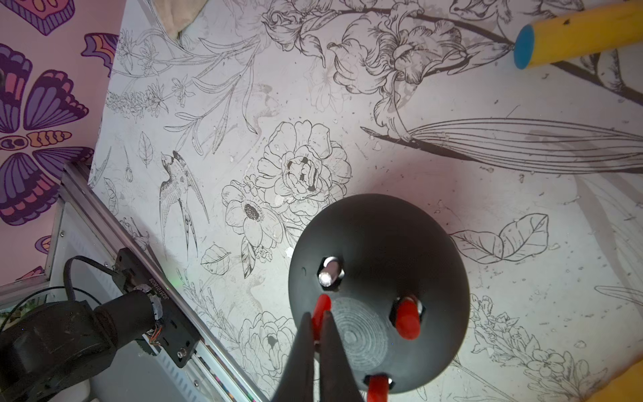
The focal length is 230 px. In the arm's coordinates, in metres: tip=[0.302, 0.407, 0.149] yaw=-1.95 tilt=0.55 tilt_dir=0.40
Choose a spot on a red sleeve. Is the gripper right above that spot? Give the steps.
Red sleeve: pixel (320, 308)
Spot straight below the gripper: (333, 301)
Gap right in the image ~ 0.000 m
Gap up in the image ~ 0.005 m (as if seen from straight overhead; perspective puts the point's pixel below the landing spot)
Image right, in the arm's axes = (cos(yaw), sin(yaw)) = (cos(-1.95), sin(-1.95)) = (-0.370, -0.929)
Image up, in the arm's axes = (-sin(yaw), cos(yaw)) = (0.929, -0.370)
Move = gap right * image right + gap up * image up = 0.000 * (-0.370, -0.929) + 0.005 * (0.929, -0.370) = (0.005, -0.002) m
New position = tip + move = (0.302, 0.407) + (0.005, -0.002) = (0.307, 0.405) m
Length of the move = sqrt(0.005**2 + (-0.002)**2) = 0.005 m
Lined up (within 0.02 m)? 0.005 < 0.02, so yes
